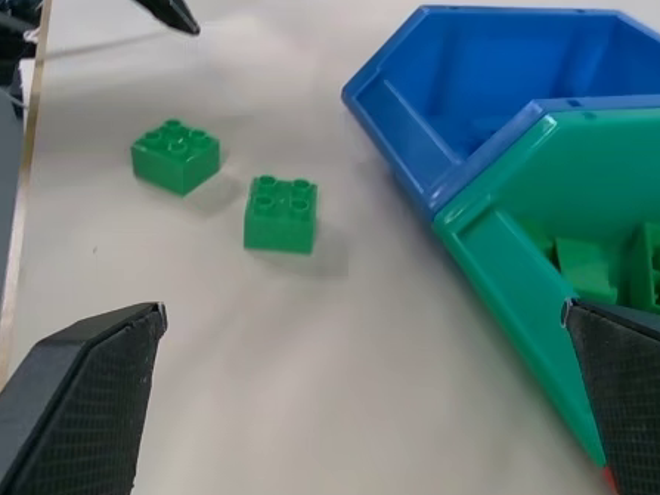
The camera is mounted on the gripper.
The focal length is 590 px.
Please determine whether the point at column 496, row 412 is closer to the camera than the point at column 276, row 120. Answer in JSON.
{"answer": true}
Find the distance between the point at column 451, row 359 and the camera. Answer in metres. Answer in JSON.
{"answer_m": 0.232}
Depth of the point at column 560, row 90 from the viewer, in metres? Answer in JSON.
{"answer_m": 0.376}
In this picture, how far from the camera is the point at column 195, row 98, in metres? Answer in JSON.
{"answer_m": 0.377}
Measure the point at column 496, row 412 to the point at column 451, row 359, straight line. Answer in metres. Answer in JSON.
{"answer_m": 0.028}
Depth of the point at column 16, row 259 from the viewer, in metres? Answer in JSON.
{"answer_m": 0.246}
